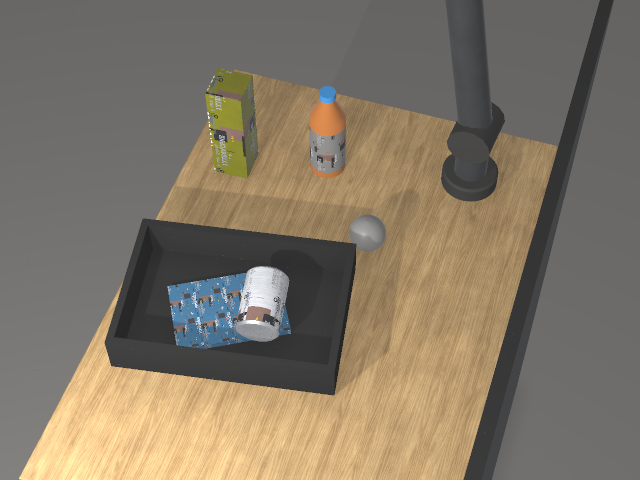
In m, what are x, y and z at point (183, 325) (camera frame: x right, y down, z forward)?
(-0.233, 0.146, 2.025)

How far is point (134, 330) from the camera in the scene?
2033mm

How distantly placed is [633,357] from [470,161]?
1.171 meters

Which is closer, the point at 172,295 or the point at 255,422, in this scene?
the point at 255,422

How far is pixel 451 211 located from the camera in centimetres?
218.6

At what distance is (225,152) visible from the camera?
2192 mm

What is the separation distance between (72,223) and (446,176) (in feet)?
4.838

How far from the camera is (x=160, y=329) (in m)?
2.033

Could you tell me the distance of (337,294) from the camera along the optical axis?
2074 mm

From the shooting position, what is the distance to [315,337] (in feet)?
6.631

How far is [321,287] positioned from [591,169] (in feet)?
5.220

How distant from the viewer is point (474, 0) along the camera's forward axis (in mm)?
1864

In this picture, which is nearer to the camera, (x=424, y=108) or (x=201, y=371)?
(x=201, y=371)

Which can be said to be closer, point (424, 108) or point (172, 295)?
point (172, 295)

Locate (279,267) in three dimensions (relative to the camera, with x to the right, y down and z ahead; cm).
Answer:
(-7.2, 4.9, 210.9)

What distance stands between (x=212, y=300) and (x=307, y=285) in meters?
0.169

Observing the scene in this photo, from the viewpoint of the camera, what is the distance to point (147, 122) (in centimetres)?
356.0

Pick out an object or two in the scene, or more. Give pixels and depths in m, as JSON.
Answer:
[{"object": "bottle", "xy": [327, 135], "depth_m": 2.140}, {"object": "can", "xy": [262, 303], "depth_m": 1.964}]
